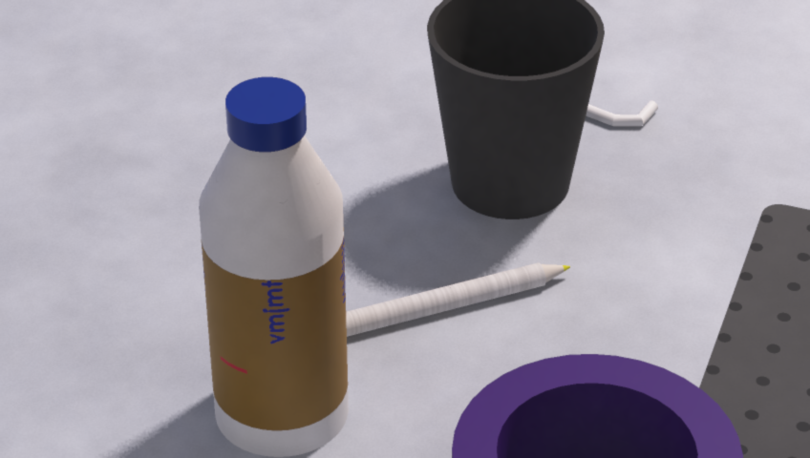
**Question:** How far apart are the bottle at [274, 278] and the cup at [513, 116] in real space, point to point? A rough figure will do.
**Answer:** 18 cm

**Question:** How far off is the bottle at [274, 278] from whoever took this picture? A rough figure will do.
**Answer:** 85 cm

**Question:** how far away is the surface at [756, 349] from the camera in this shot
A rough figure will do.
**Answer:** 96 cm

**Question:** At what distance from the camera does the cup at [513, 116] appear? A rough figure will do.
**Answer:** 99 cm

